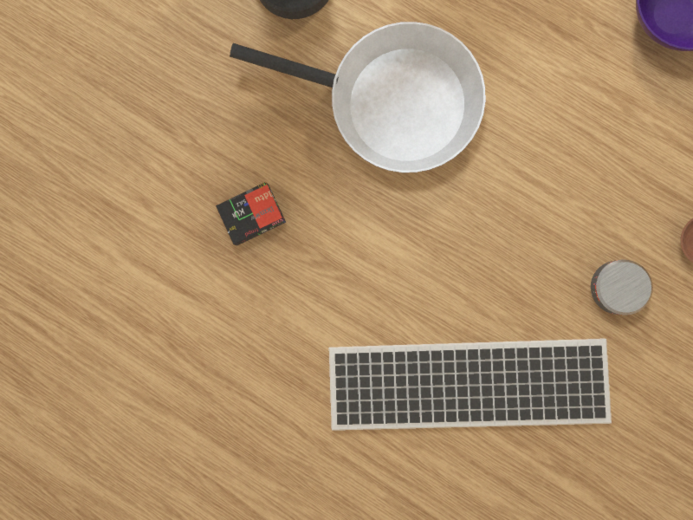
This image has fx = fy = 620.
Operator: Camera distance of the can seen at (621, 287) in cm? No need to be exact. Spell it out.
Robot: ninety-five centimetres
Operator: Depth of the pan seen at (398, 94) from the viewer in cm? No need to be exact. Spell it out.
Robot: one hundred two centimetres
Operator: Compute the depth of the keyboard seen at (469, 385) in camera coordinates. Report lengths in cm. No need to be exact. Spell it out.
Robot: ninety-eight centimetres
Operator: Is the spot at (612, 191) in excess of 200 centimetres from the lens? Return a boolean.
Robot: false
Operator: What's the distance to the box seen at (250, 213) from the camera position in cm? No need to be exact. Spell it out.
Robot: one hundred centimetres
